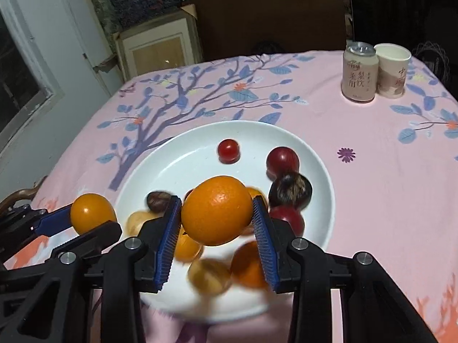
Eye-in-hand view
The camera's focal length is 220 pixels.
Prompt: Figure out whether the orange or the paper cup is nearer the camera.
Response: the orange

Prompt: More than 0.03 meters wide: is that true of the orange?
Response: yes

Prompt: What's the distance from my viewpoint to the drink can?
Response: approximately 0.292 meters

